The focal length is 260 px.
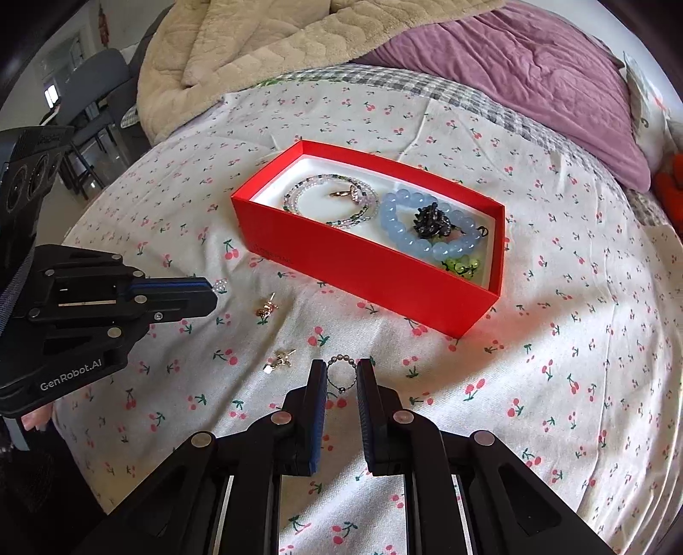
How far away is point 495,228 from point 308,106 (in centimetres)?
34.1

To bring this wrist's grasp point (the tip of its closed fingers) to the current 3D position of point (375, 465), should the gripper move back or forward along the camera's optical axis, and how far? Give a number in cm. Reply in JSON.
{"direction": "back", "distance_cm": 6.3}

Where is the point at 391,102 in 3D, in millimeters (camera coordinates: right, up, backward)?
(71, 288, -298)

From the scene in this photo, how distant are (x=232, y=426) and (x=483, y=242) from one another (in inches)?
8.08

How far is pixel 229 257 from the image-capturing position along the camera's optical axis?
0.645 feet

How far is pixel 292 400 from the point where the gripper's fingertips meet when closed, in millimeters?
43

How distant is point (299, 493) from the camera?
0.382 feet

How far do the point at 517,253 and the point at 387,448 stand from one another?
0.216m

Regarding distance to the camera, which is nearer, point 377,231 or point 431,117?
point 377,231

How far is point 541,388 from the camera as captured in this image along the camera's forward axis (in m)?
0.145

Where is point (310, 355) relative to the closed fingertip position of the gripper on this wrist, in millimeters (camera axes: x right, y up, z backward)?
(-22, 1, -38)

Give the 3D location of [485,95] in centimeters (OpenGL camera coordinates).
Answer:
(29.1, 42.0, -35.4)

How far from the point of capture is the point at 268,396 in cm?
15.4

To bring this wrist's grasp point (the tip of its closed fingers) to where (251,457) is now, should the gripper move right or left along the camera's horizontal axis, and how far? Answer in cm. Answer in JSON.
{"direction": "left", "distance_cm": 2.6}

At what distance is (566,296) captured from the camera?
175 millimetres

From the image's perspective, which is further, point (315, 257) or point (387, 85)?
point (387, 85)

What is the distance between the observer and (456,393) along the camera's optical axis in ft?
0.447

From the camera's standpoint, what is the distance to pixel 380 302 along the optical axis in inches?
6.97

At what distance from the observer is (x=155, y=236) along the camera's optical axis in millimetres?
212

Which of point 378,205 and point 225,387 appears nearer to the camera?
point 225,387

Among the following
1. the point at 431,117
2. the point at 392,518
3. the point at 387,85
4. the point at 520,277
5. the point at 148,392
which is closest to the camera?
the point at 392,518

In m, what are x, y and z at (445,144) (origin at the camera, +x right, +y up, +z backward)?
(0.137, 0.208, -0.285)

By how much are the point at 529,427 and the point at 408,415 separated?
13.0 centimetres

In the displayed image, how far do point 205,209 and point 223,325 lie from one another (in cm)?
11.9

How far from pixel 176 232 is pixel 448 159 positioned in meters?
0.312

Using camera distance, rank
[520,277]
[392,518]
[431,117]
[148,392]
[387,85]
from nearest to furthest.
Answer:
[392,518]
[148,392]
[520,277]
[431,117]
[387,85]

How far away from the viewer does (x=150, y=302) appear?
0.108 meters
